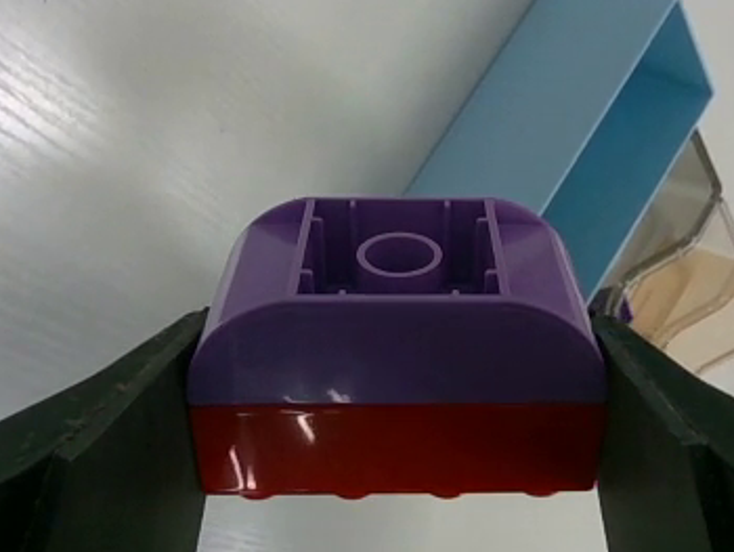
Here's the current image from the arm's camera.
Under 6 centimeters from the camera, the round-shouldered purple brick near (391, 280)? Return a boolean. false
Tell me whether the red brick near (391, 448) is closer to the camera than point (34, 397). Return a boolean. true
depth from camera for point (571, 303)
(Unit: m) 0.121
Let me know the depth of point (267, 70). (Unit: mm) 303
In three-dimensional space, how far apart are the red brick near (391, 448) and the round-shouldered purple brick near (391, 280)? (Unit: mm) 25
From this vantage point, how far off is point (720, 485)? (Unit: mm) 75
